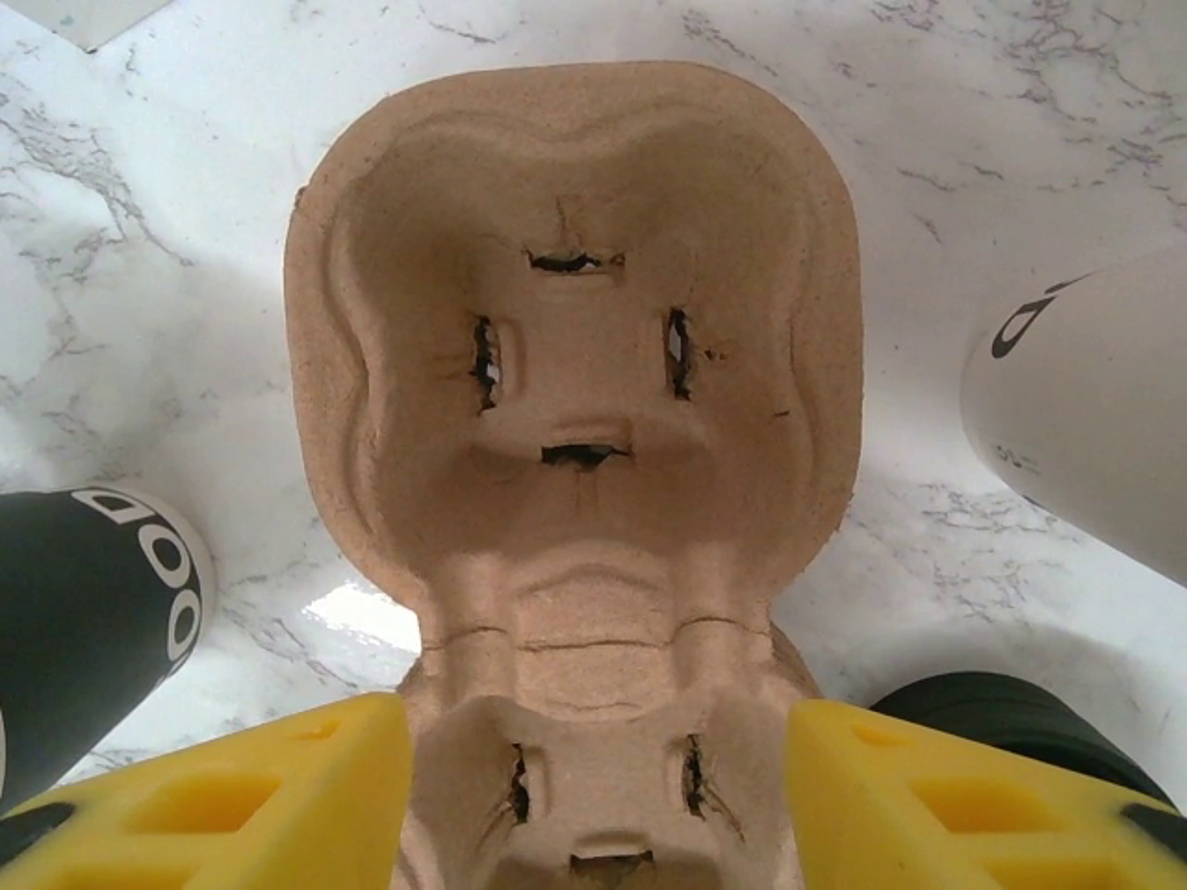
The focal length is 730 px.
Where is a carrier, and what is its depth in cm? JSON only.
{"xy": [574, 371], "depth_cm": 17.6}
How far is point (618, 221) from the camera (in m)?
0.156
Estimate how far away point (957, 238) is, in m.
0.208
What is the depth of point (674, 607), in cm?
14.3
